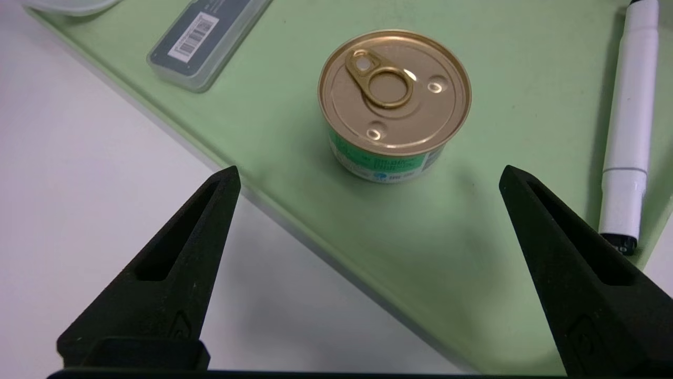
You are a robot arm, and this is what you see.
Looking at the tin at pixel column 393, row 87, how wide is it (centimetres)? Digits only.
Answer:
6.5
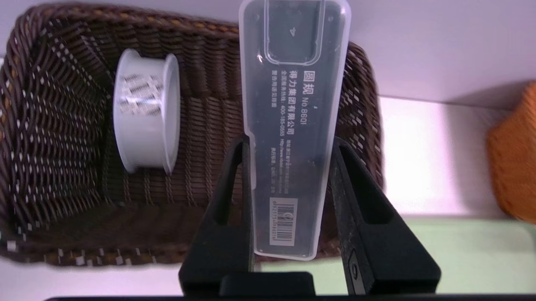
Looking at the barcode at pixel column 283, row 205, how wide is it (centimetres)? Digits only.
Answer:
1.5
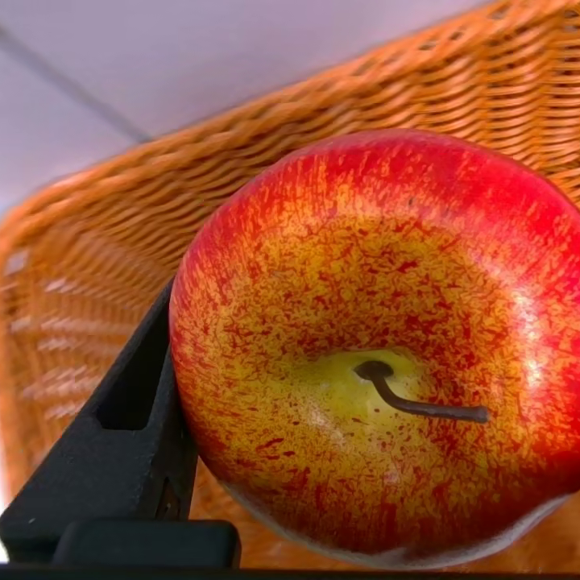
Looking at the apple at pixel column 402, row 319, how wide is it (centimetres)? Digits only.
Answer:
6.7
